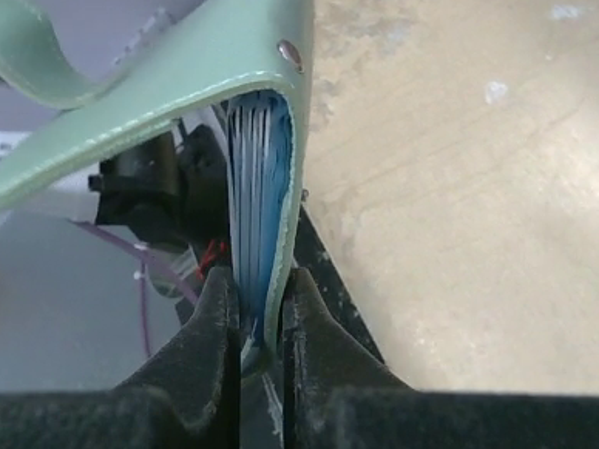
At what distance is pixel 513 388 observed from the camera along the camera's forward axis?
15.65 inches

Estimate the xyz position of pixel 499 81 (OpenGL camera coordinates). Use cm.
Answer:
(14.7, 10.6, -45.1)

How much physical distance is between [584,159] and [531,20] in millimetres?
116

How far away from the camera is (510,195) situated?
0.427m

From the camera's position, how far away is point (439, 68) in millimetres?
484

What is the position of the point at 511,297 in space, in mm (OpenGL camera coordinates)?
(141, -48, -411)

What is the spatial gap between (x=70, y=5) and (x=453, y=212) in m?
0.494

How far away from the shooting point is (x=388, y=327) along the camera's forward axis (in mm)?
461

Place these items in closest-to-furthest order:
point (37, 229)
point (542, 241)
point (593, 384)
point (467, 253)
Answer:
point (593, 384) → point (542, 241) → point (467, 253) → point (37, 229)

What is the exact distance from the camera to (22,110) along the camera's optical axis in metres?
0.748

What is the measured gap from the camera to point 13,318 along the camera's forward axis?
0.767 metres

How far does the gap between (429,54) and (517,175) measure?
0.429ft

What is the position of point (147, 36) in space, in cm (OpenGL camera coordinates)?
(-18.7, 23.1, -73.0)

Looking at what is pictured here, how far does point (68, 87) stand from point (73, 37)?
61.3 cm

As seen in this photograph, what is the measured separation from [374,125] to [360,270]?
0.122 metres

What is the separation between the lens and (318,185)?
1.744 ft

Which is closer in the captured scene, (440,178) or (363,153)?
(440,178)

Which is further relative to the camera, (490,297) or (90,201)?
(90,201)

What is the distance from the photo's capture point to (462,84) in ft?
1.541

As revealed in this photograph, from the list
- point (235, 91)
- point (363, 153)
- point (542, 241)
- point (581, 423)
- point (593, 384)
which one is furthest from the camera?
point (363, 153)

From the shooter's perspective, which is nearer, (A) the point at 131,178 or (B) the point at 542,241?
(B) the point at 542,241

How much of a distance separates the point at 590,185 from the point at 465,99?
115 millimetres

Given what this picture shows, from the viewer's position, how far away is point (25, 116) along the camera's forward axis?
29.78 inches
